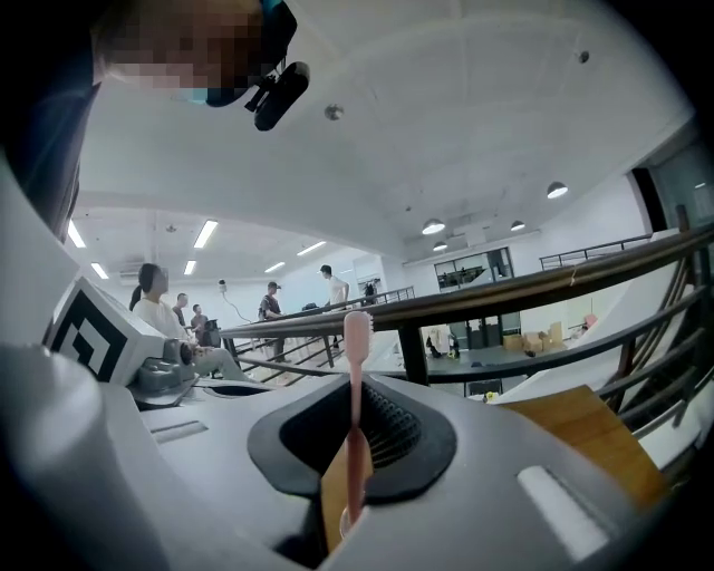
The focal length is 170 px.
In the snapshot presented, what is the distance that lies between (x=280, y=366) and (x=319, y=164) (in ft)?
10.53

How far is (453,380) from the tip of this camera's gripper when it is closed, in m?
0.44

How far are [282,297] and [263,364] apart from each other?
6.54 meters

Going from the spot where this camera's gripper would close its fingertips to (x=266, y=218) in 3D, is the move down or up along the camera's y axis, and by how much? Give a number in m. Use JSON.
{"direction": "up", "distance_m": 0.867}

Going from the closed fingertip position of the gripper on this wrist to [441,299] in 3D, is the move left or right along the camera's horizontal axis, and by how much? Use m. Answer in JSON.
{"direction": "right", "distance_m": 0.210}

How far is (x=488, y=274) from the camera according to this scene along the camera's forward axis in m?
5.75

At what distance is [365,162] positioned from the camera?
276.6 centimetres

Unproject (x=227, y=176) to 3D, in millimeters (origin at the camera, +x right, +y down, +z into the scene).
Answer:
(-1387, -1183, 1322)

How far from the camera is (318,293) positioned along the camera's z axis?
613.0cm

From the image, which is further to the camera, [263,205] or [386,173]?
[386,173]

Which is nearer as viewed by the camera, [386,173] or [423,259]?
[386,173]

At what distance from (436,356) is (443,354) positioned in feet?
1.04

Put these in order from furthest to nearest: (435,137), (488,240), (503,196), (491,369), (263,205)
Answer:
(488,240) > (503,196) > (435,137) > (263,205) > (491,369)

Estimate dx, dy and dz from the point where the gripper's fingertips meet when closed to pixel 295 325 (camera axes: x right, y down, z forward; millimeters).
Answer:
(-253, 96, 554)

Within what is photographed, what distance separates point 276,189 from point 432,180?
3.42 m

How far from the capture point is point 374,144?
2375mm

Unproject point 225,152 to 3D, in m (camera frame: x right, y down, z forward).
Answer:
(-1.471, -1.517, 1.276)

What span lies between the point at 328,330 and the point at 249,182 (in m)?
2.02

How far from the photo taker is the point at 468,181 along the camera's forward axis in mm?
3368

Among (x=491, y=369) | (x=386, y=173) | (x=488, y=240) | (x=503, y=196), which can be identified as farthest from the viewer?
(x=488, y=240)

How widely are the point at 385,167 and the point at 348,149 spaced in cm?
89.0

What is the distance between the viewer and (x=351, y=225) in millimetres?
3348

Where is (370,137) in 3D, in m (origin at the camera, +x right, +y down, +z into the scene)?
(0.202, -2.479, 2.227)

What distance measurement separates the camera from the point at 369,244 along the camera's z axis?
12.949 feet

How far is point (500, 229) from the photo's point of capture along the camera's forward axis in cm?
513.4

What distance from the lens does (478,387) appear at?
3472mm
